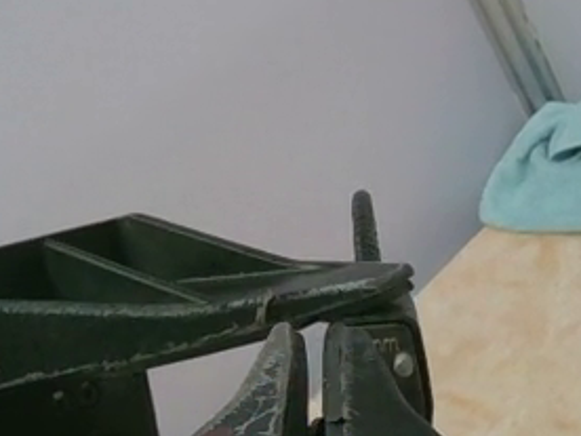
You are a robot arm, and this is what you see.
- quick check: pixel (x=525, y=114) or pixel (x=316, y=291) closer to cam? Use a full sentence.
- Out of pixel (x=525, y=114) and pixel (x=316, y=291), closest to the camera is pixel (x=316, y=291).
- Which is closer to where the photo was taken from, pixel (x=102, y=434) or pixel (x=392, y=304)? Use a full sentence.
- Of pixel (x=102, y=434) and pixel (x=392, y=304), the camera is closer to pixel (x=392, y=304).
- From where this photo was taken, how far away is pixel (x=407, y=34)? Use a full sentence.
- The z-distance from the camera to pixel (x=407, y=34) is 874 mm.
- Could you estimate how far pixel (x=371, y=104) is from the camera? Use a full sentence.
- By my estimate, pixel (x=371, y=104) is 860 mm from the camera.
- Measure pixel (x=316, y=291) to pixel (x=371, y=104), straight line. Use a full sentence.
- The distance from pixel (x=316, y=291) to pixel (x=371, y=104) is 709 mm.
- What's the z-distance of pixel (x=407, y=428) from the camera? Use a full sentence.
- Pixel (x=407, y=428) appears at a camera distance of 98 mm.
